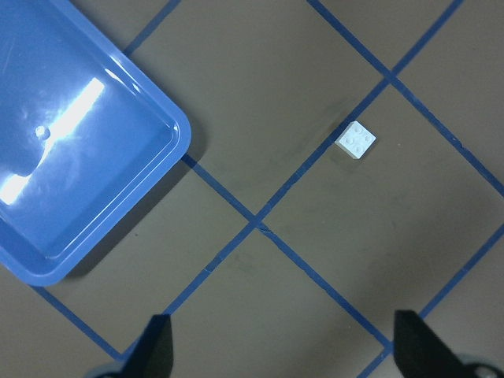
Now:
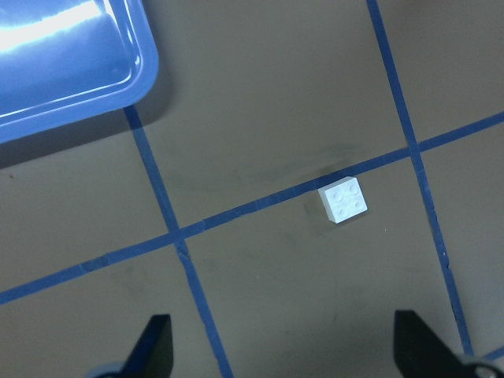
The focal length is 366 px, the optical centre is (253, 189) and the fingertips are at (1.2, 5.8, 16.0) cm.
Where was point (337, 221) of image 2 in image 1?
[359, 157]
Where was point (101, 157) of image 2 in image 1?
[182, 196]
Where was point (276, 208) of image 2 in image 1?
[312, 169]
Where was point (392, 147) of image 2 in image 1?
[373, 84]
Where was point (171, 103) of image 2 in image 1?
[207, 138]
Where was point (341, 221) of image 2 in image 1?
[361, 155]
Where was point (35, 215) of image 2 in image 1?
[162, 251]
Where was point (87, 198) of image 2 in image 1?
[187, 225]
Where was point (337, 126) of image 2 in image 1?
[325, 91]
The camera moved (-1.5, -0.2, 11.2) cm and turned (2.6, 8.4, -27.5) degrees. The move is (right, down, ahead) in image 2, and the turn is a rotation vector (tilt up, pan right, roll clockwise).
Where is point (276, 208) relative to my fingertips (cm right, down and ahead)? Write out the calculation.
Match in image 1: (312, 169)
Lens distortion: small
With the camera's turn undone = (312, 169) rotated by (-2.6, -8.4, 27.5) degrees = (258, 202)
Parallax in x = 258 - 276 = -18 px
Pixels from centre = 258 - 253 = 5 px
Depth = (focal length * move right - pixels from centre * move ahead) / parallax = (366 * (-1.5) - 5 * 11.2) / (-18) = (-549 - 56) / (-18) = -605 / (-18) = 33.6 cm
Right of the camera = (x - centre x) * depth / focal length = (276 - 253) * 33.6 / 366 = 2.1 cm
Down from the camera = (y - centre y) * depth / focal length = (208 - 189) * 33.6 / 366 = 1.7 cm
From the fingertips = (right, down, depth) - fingertips = (2.1, 1.7, 33.6) - (1.2, 5.8, 16.0) = (0.9, -4.1, 17.6) cm
If I closed now, would that point be between the fingertips? no
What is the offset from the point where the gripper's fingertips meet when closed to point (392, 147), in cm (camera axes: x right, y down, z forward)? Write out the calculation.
Match in image 1: (373, 84)
Lens distortion: small
With the camera's turn undone = (373, 84) rotated by (-2.6, -8.4, 27.5) degrees = (346, 157)
Parallax in x = 346 - 392 = -46 px
Pixels from centre = 346 - 253 = 93 px
Depth = (focal length * move right - pixels from centre * move ahead) / parallax = (366 * (-1.5) - 93 * 11.2) / (-46) = (-549 - 1041.6) / (-46) = -1590.6 / (-46) = 34.6 cm
Right of the camera = (x - centre x) * depth / focal length = (392 - 253) * 34.6 / 366 = 13.1 cm
Down from the camera = (y - centre y) * depth / focal length = (147 - 189) * 34.6 / 366 = -4.0 cm
From the fingertips = (right, down, depth) - fingertips = (13.1, -4.0, 34.6) - (1.2, 5.8, 16.0) = (11.9, -9.8, 18.6) cm
If I closed now, would that point be between the fingertips? no
